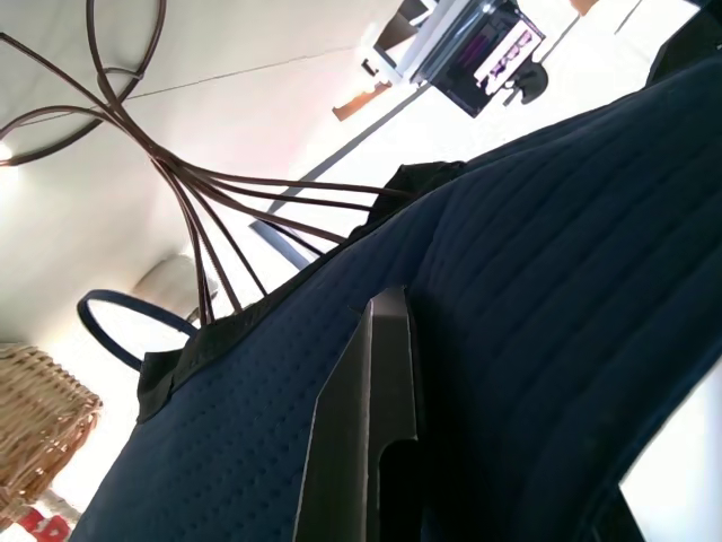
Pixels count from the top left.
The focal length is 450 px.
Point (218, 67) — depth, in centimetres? 41.5 cm
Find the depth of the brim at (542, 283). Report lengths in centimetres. 7.4 cm
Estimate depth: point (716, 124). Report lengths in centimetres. 7.8 cm
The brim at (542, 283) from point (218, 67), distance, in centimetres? 42.3 cm
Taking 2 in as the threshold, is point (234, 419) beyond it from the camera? Yes
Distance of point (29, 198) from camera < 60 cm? Yes
